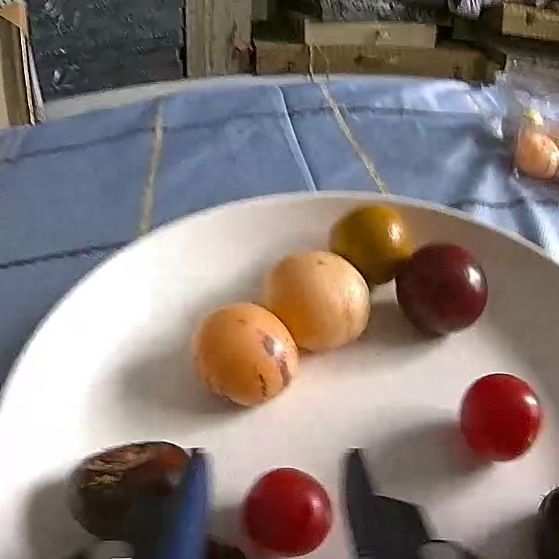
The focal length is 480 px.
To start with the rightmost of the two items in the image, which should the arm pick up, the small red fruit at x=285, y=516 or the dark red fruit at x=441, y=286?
the dark red fruit
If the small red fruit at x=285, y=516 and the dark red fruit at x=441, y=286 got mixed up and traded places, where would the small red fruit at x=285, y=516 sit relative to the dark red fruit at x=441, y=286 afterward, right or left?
right
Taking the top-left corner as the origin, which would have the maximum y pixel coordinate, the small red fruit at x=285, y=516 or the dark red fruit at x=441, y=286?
the small red fruit
